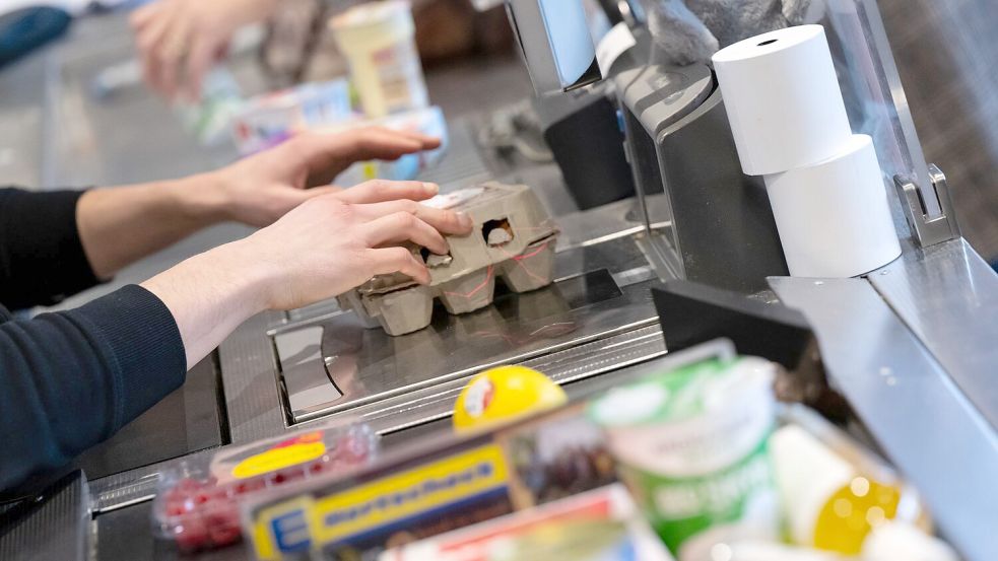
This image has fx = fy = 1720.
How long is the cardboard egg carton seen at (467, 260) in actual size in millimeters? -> 154 millimeters
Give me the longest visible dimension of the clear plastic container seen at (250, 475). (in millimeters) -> 137 millimeters
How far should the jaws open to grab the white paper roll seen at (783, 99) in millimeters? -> 72 millimeters
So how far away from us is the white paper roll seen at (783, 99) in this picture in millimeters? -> 1079 millimeters
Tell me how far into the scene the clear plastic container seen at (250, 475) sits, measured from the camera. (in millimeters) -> 986 millimeters
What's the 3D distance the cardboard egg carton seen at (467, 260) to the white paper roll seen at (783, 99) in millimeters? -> 268 millimeters
